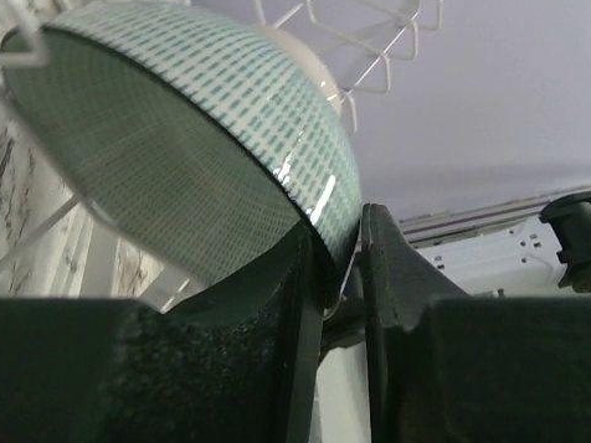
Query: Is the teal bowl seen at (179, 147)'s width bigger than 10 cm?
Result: no
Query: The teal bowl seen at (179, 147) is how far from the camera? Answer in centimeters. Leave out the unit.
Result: 16.2
